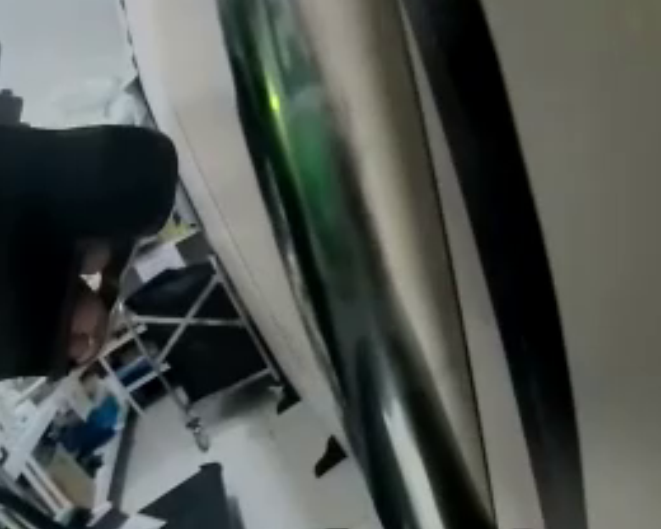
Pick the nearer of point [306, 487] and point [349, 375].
point [349, 375]
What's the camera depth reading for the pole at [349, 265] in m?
0.06
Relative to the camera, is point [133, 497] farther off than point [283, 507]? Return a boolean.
True
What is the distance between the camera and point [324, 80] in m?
0.06
